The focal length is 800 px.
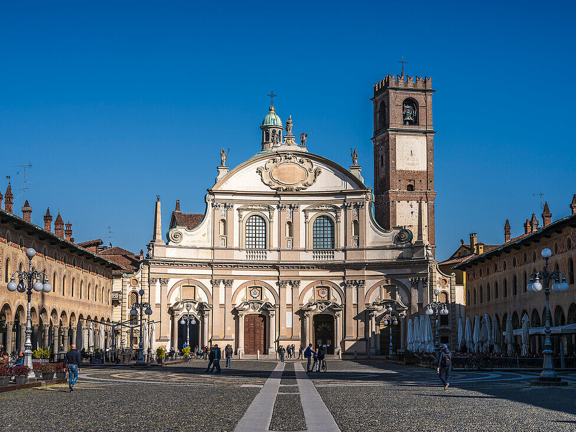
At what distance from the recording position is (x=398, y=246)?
61010 mm

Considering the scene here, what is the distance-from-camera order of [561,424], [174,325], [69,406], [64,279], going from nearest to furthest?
[561,424], [69,406], [64,279], [174,325]

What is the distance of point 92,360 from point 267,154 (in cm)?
2315

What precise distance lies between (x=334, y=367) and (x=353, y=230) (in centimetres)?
1900

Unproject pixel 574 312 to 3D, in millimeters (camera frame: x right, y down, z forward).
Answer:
(14852, 5001, 41506)

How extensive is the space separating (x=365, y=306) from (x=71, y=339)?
21549mm

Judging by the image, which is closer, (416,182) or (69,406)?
(69,406)

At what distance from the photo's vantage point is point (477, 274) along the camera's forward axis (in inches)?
2445

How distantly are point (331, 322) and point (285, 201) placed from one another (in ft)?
32.4

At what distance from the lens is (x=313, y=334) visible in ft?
199

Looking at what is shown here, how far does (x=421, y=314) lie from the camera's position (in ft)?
197

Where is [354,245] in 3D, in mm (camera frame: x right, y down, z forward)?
(5087, 2238, 61513)

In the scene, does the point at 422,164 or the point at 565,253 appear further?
the point at 422,164

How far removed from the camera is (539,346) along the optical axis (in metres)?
46.9

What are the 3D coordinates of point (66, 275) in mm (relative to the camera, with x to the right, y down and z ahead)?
(-13776, 3734, 50238)

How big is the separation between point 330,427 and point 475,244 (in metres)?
66.4

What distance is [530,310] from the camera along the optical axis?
47417mm

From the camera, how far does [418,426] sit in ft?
46.3

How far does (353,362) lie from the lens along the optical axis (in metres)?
52.3

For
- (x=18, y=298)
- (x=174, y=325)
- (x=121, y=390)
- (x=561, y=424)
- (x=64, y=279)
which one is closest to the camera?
(x=561, y=424)

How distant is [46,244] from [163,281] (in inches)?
575

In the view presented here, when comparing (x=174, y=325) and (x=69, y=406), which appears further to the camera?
(x=174, y=325)

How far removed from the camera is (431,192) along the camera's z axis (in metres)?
67.8
